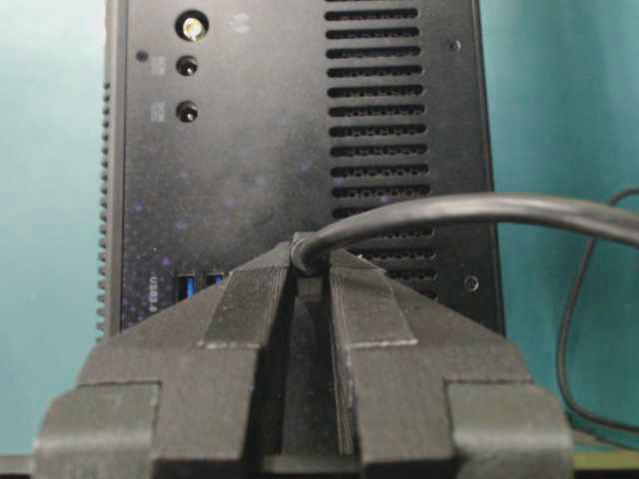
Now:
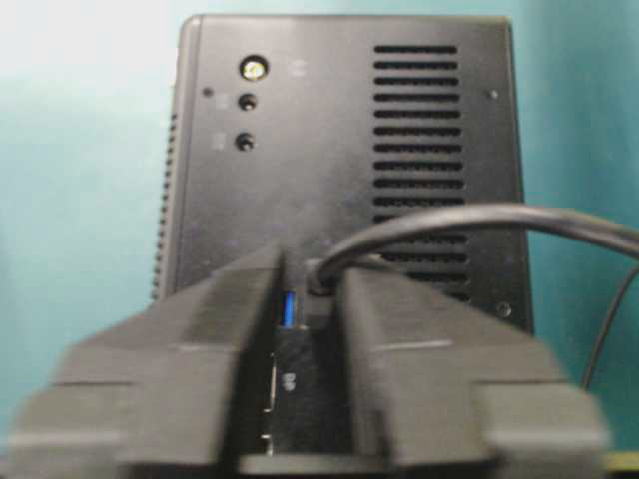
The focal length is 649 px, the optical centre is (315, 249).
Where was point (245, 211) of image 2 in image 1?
[191, 190]
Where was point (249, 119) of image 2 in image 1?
[190, 85]
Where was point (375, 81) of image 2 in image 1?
[327, 35]
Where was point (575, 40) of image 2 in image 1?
out of view
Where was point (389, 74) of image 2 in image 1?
[342, 26]
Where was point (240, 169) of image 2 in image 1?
[183, 143]
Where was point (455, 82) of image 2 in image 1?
[415, 32]
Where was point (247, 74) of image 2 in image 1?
[184, 33]
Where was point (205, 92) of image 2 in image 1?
[139, 56]
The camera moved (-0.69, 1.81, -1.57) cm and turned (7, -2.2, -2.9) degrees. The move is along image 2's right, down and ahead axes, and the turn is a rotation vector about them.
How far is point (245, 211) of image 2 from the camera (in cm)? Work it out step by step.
Same point in image 1: (191, 190)
Lens distortion: small
Corrected for the turn = (191, 190) rotated by (-7, 2.2, 2.9) degrees = (218, 264)
Disparity in y = 264 - 211 = 53 px
Pixels from centre = 264 - 249 = 15 px
Depth = (focal length * move down - pixels from centre * move ahead) / disparity = (649 * 1.81 - 15 * (-1.57)) / 53 = (1174.69 - (-23.55)) / 53 = 1198.24 / 53 = 22.6 cm
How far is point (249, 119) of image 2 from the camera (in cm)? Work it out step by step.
Same point in image 1: (190, 85)
Lens distortion: small
Corrected for the turn = (190, 85) rotated by (-7, 2.2, 2.9) degrees = (224, 163)
Disparity in y = 163 - 119 = 44 px
Pixels from centre = 163 - 249 = -86 px
Depth = (focal length * move down - pixels from centre * move ahead) / disparity = (649 * 1.81 - (-86) * (-1.57)) / 44 = (1174.69 - 135.02) / 44 = 1039.67 / 44 = 23.6 cm
